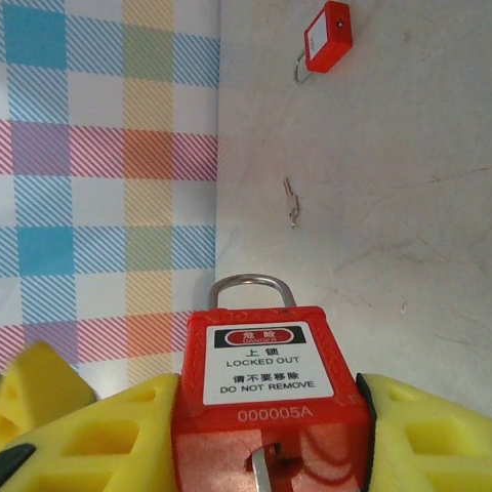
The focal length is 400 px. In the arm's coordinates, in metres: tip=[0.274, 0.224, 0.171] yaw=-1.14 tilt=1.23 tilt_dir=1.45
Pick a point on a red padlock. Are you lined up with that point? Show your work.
Red padlock: at (272, 412)
Going straight down, the gripper lands: right of the image
Gap right in the image ≈ 0.014 m (measured in the arm's xy plane; from this camera angle, the point appears left of the landing spot)
Gap up in the image ≈ 0.002 m
Image right, in the arm's axes = (cos(yaw), sin(yaw)) = (cos(-1.14), sin(-1.14)) = (0.418, -0.909)
Image up, in the arm's axes = (-sin(yaw), cos(yaw)) = (0.909, 0.418)
Move = gap right × image right + gap up × image up = 0.014 × (0.418, -0.909) + 0.002 × (0.909, 0.418) = (0.008, -0.012) m
Goal = tip + move = (0.274, 0.224) + (0.008, -0.012) = (0.282, 0.212) m
Distance to move = √(0.008² + (-0.012)²) = 0.014 m
Lined up (within 0.02 m)? 0.014 < 0.02, so yes
